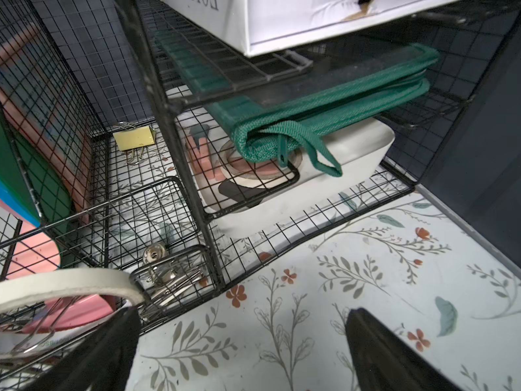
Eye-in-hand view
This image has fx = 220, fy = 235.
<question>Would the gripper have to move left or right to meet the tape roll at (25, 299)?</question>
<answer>left</answer>
